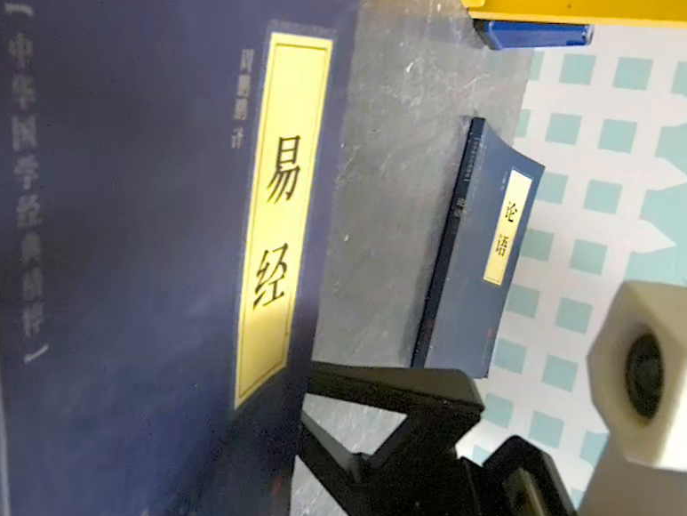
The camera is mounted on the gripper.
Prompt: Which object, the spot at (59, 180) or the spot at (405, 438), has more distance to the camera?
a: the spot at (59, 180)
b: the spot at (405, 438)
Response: b: the spot at (405, 438)

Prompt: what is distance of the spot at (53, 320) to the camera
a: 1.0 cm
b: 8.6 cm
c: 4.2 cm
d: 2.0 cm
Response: b: 8.6 cm

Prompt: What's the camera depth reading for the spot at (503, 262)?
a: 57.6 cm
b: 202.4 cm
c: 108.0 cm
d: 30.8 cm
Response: a: 57.6 cm

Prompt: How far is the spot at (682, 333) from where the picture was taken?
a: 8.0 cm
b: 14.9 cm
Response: b: 14.9 cm

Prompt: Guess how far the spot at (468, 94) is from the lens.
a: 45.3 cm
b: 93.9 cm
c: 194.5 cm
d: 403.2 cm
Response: a: 45.3 cm

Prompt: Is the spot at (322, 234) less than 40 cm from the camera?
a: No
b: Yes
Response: b: Yes

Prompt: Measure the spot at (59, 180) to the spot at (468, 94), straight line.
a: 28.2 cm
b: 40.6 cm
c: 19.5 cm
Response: b: 40.6 cm

